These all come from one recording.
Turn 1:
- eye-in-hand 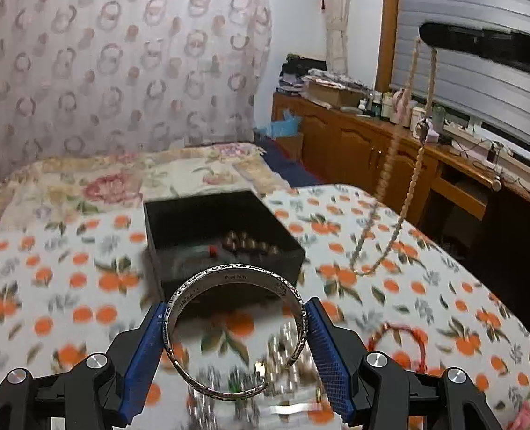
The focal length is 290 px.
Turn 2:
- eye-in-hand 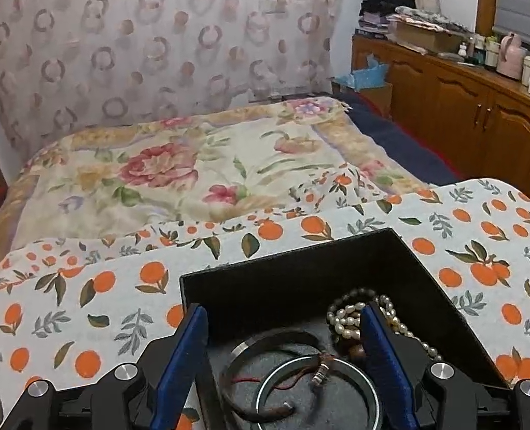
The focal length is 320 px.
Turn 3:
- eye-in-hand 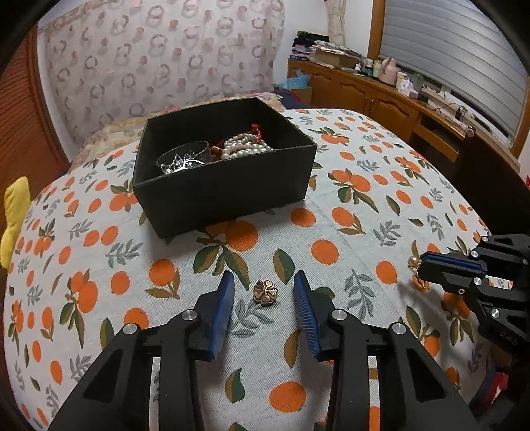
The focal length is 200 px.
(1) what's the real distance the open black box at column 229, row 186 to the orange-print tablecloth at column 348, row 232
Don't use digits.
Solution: Ten centimetres
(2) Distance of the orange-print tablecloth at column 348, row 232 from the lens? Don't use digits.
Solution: Sixteen centimetres
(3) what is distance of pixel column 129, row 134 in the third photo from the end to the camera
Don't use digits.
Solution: One hundred eighty-eight centimetres
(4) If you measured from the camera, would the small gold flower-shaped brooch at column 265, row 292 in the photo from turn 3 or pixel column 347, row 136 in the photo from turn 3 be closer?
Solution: The small gold flower-shaped brooch at column 265, row 292 in the photo from turn 3
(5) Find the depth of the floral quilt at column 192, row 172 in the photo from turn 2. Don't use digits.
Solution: Ninety-two centimetres
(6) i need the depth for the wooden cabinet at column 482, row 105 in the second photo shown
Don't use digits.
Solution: One hundred fourteen centimetres
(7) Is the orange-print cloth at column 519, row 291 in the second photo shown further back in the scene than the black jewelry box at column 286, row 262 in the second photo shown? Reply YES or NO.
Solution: YES
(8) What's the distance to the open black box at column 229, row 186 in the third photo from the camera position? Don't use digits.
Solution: Thirteen centimetres
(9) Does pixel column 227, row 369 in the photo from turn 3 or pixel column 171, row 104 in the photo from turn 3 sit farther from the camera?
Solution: Pixel column 171, row 104 in the photo from turn 3
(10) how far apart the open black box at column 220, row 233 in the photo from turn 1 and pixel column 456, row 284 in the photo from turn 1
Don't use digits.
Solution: Thirty-three centimetres
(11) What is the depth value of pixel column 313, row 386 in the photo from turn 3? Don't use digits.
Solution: Nine centimetres
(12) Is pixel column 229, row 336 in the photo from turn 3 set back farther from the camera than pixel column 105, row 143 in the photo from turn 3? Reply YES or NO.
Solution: NO
